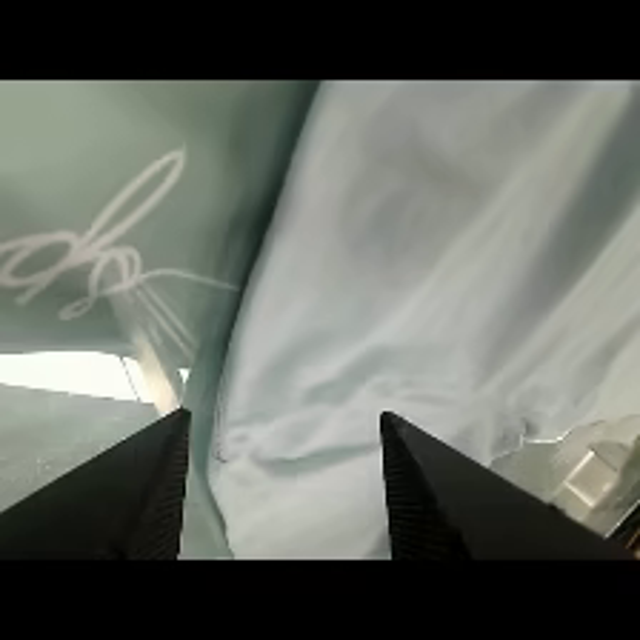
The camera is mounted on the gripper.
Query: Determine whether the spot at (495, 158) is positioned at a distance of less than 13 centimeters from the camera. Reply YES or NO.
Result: NO.
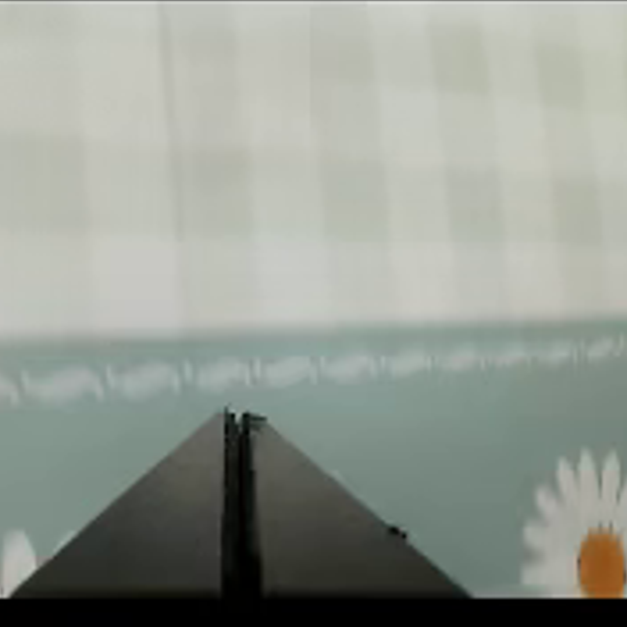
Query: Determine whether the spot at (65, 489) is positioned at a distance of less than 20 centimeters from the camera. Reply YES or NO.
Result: NO.
